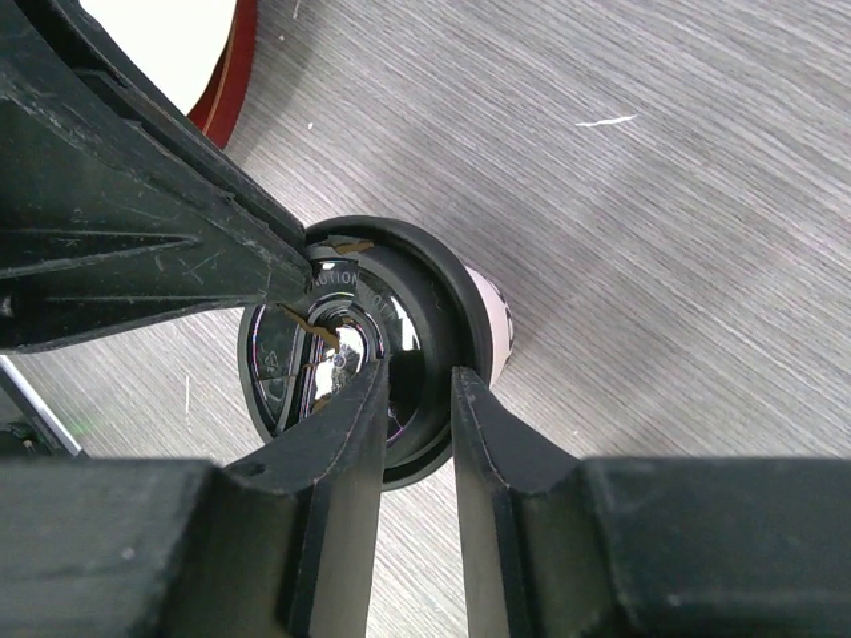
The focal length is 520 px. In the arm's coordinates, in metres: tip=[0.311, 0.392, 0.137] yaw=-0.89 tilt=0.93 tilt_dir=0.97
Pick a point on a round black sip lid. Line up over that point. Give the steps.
Round black sip lid: pixel (391, 295)
Spot straight below the gripper: (417, 381)
Gap right in the picture ≈ -0.008 m
Gap up in the picture ≈ 0.024 m
Picture right, in the arm's axes = (cos(yaw), sin(yaw)) = (cos(-0.89), sin(-0.89)) = (0.629, -0.777)
Picture up, in the arm's axes = (-sin(yaw), cos(yaw)) = (0.777, 0.629)
Move = gap right * picture right + gap up * picture up = -0.008 * (0.629, -0.777) + 0.024 * (0.777, 0.629) = (0.014, 0.021) m
Goal = tip + move = (0.311, 0.392) + (0.014, 0.021) = (0.325, 0.413) m
Length of the move = sqrt(0.014^2 + 0.021^2) = 0.025 m
Lined up to begin with (within 0.02 m)? 0.025 >= 0.02, so no
